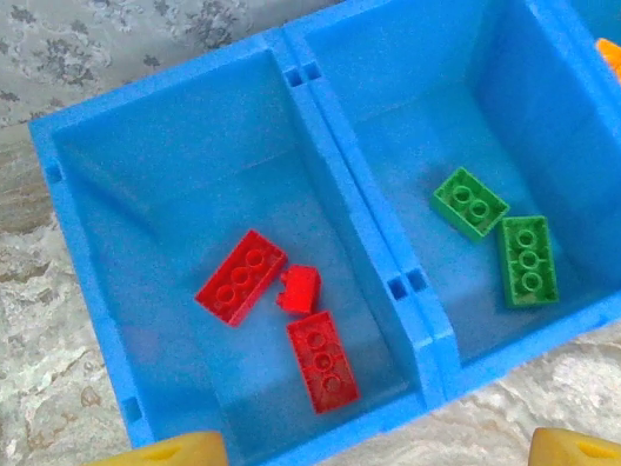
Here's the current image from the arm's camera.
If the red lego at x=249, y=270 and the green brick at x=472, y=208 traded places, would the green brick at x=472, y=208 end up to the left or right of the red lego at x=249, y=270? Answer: left
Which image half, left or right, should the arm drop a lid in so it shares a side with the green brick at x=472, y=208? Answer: right
